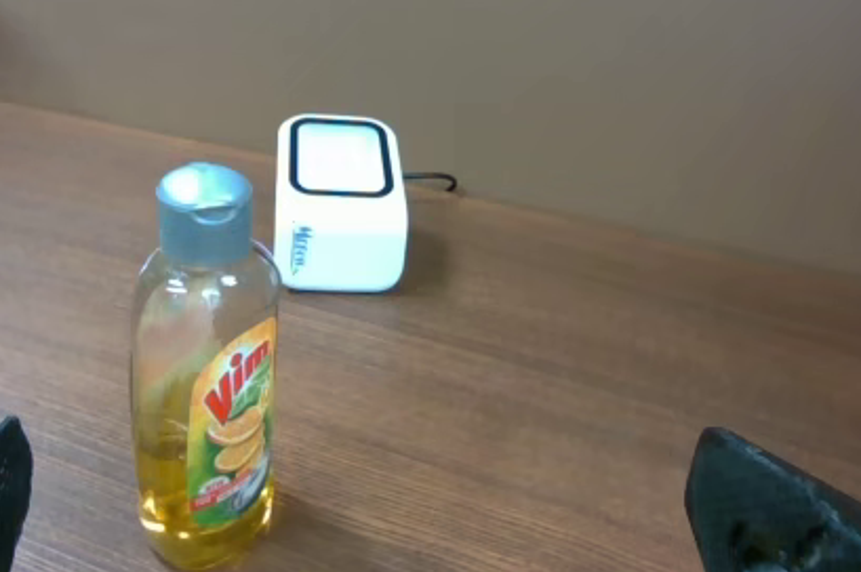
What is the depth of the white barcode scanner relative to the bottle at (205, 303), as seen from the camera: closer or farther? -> Farther
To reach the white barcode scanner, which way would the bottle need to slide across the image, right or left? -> Right
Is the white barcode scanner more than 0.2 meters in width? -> Nope
